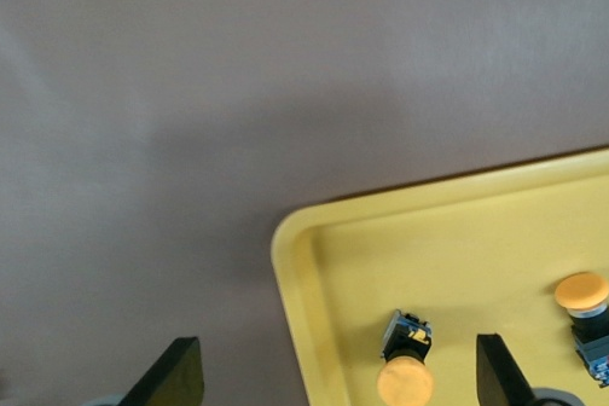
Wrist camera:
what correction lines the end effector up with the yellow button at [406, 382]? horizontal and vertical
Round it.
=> Shift it 4 cm right and 10 cm down.
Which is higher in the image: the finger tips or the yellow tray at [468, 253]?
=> In the image, the yellow tray at [468, 253] appears higher than the finger tips.
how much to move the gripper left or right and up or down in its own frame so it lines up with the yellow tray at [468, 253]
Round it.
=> You'd move 9 cm right and 3 cm down.
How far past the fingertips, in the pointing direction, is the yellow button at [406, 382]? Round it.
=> 14 cm or so.
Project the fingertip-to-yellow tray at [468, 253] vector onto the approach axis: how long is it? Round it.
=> 20 cm forward.
